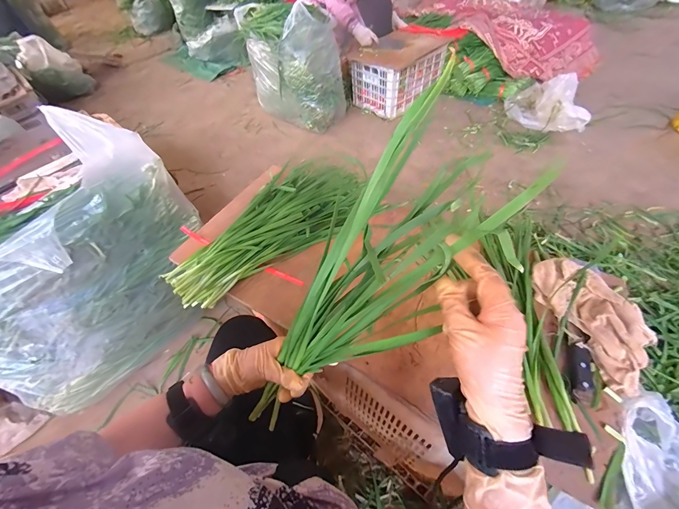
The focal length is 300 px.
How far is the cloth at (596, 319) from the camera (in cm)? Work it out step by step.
Edge pixels: (534, 265), (640, 390)
Actual size: about 28.4 cm
Size in pixels = sqrt((640 - 534)^2 + (390 - 265)^2) = 164 px
Depth = focal length * actual size / size in pixels = 300 * 28.4 / 164 = 52.0 cm
